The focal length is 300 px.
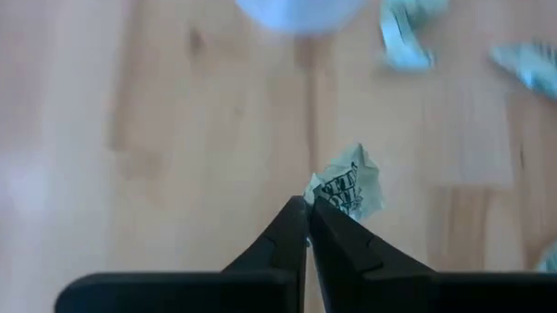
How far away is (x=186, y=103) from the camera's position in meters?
0.17

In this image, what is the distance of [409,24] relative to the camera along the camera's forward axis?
0.529ft

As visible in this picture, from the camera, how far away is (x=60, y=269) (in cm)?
16.2

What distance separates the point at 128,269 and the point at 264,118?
0.355ft

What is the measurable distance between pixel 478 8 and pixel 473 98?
0.05 m

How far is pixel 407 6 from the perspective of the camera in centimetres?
16.4

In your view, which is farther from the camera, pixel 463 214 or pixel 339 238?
pixel 463 214

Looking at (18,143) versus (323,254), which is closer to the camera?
(323,254)

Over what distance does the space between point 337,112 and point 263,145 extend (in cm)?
4.4

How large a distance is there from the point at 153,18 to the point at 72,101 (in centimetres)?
7.1

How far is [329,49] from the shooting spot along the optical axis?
0.557 feet

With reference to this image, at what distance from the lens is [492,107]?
6.04 inches

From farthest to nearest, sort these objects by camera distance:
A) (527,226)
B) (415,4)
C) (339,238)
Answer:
(415,4) > (527,226) > (339,238)

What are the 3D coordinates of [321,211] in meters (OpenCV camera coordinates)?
(0.013, 0.017, 0.090)

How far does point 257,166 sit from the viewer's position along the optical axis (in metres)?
0.16

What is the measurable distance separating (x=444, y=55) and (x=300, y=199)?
0.12m

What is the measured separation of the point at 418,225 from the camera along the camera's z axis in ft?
0.48

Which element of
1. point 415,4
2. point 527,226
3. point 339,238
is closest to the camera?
point 339,238

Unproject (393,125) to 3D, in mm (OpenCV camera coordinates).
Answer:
(60, -16, 157)

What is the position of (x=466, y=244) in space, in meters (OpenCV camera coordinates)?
(0.091, 0.043, 0.142)

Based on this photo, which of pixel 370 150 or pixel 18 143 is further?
pixel 18 143

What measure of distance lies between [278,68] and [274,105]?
22 mm

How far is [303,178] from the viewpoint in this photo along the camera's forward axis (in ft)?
0.52
